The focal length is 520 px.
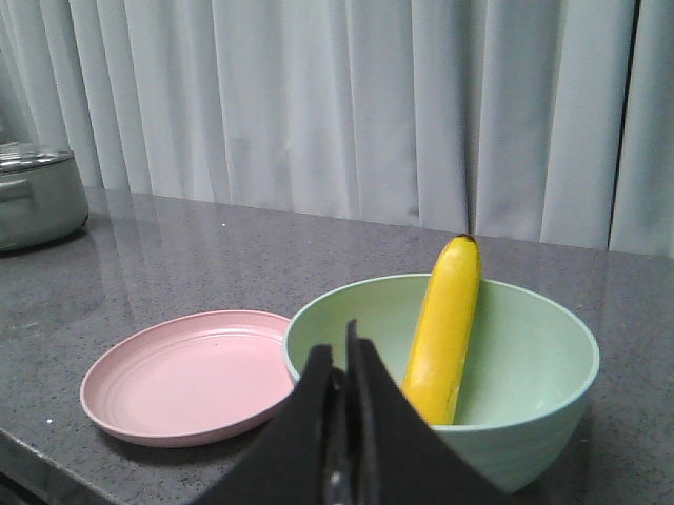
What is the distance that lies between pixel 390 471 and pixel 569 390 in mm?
305

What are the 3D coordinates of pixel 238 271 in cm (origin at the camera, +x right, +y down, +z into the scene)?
(-13.5, 4.5, 73.5)

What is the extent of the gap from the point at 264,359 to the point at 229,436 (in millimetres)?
119

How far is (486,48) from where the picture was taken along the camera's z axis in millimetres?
730

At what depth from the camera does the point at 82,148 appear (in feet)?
4.420

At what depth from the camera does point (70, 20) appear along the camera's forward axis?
124.0 centimetres

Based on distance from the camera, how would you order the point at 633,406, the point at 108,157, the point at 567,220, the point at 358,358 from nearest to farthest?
the point at 358,358 → the point at 633,406 → the point at 567,220 → the point at 108,157

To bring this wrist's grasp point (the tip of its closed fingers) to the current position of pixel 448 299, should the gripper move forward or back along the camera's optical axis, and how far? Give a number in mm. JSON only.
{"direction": "forward", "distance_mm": 273}

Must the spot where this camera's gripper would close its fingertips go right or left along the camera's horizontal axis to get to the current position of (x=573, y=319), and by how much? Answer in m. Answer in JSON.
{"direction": "right", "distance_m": 0.158}

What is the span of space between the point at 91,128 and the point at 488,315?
3.991 feet

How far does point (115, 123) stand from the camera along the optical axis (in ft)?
4.112

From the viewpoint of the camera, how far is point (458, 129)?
0.796m

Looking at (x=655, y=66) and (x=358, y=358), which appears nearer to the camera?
(x=358, y=358)

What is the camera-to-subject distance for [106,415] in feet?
1.374

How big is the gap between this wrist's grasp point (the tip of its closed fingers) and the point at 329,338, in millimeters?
291

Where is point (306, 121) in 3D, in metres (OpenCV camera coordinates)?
(-0.049, -0.217, 0.945)

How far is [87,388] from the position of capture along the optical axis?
0.433m

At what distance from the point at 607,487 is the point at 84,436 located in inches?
15.00

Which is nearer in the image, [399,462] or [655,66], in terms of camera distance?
[399,462]

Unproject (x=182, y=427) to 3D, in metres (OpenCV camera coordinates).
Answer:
(-0.119, 0.147, 0.410)

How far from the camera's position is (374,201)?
911mm

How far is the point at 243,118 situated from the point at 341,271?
17.76 inches

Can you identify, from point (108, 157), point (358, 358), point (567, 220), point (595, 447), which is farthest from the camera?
point (108, 157)

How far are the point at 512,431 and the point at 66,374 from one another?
1.396 feet

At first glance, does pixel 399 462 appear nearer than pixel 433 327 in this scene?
Yes

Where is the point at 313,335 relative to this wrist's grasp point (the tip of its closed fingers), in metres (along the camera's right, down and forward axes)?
(-0.018, 0.039, 0.272)

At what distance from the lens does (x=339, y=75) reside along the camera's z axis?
868 millimetres
